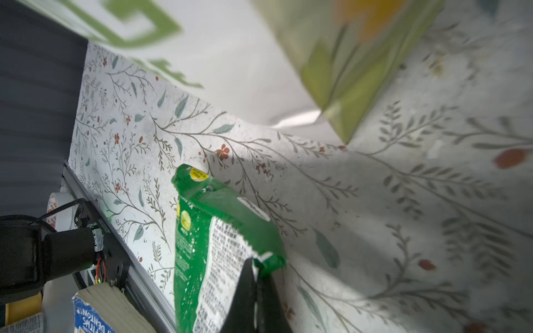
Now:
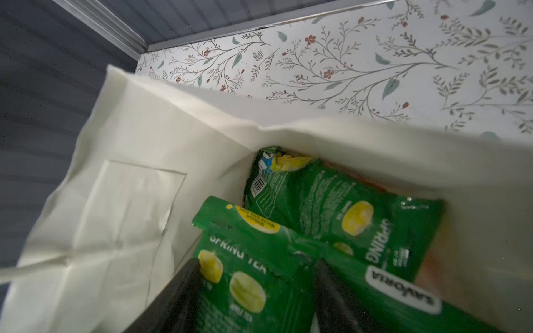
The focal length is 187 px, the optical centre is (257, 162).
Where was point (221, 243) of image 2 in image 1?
moved
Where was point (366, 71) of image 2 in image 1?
out of view
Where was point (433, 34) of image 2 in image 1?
out of view
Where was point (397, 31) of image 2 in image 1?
out of view
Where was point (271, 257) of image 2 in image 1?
moved
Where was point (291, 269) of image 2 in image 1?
moved
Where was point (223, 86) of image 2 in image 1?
out of view
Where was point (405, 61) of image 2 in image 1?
out of view
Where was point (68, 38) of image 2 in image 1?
out of view
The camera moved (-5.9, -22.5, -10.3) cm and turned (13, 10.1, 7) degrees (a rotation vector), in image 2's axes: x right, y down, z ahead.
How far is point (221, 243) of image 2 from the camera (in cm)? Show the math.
Same point in image 1: it moved, so can't triangulate
Estimated depth ≈ 8.8 cm
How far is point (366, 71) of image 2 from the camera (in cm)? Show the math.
Same point in image 1: out of view, so can't triangulate
Estimated depth ≈ 28.3 cm
